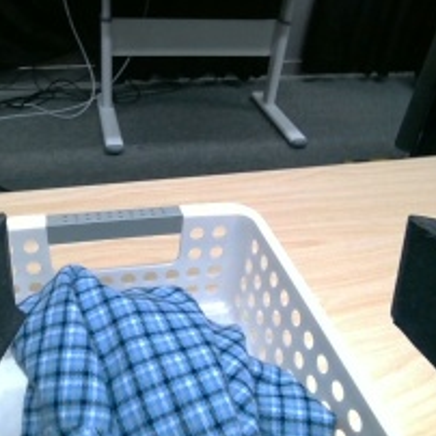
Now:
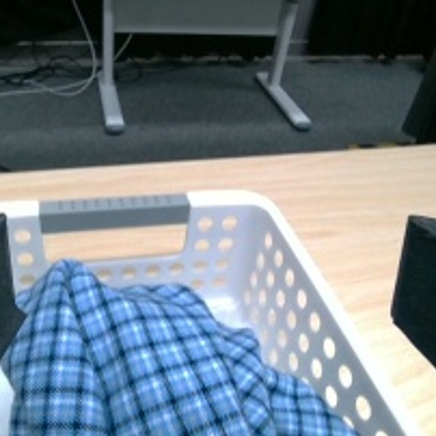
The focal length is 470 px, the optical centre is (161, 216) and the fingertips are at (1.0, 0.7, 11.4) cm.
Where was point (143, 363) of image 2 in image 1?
[140, 350]
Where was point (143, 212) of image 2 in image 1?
[140, 223]
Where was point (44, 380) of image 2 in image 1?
[54, 366]
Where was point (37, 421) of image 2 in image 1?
[49, 401]
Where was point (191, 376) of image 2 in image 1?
[182, 360]
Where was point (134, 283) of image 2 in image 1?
[133, 287]
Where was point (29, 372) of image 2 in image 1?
[41, 360]
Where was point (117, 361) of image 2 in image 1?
[118, 349]
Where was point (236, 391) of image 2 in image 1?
[221, 373]
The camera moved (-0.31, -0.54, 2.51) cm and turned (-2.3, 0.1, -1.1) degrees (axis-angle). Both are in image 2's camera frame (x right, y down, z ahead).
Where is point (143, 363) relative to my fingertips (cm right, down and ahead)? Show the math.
In image 1: (140, 350)
Lens distortion: small
With the camera's turn undone = (140, 350) rotated by (2.3, -0.1, 1.1) degrees = (137, 329)
Disparity in y = 329 - 363 = -34 px
Pixels from centre = 329 - 216 = 113 px
Depth = (focal length * move down - pixels from centre * move ahead) / disparity = (470 * (-0.54) - 113 * 2.51) / (-34) = (-253.8 - 283.63) / (-34) = -537.43 / (-34) = 15.8 cm
Right of the camera = (x - centre x) * depth / focal length = (143 - 161) * 15.8 / 470 = -0.6 cm
Down from the camera = (y - centre y) * depth / focal length = (363 - 216) * 15.8 / 470 = 4.9 cm
From the fingertips = (right, down, depth) - fingertips = (-0.6, 4.9, 15.8) - (1.0, 0.7, 11.4) = (-1.6, 4.2, 4.4) cm
Between the fingers? no
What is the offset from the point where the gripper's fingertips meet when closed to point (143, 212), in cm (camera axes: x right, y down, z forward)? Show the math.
In image 1: (140, 223)
Lens distortion: small
With the camera's turn undone = (140, 223) rotated by (2.3, -0.1, 1.1) degrees = (139, 204)
Disparity in y = 204 - 212 = -8 px, too small to triangulate
Depth: about 24.9 cm
Right of the camera = (x - centre x) * depth / focal length = (143 - 161) * 24.9 / 470 = -1.0 cm
Down from the camera = (y - centre y) * depth / focal length = (212 - 216) * 24.9 / 470 = -0.2 cm
From the fingertips = (right, down, depth) - fingertips = (-1.0, -0.2, 24.9) - (1.0, 0.7, 11.4) = (-2.0, -0.9, 13.5) cm
Between the fingers? no
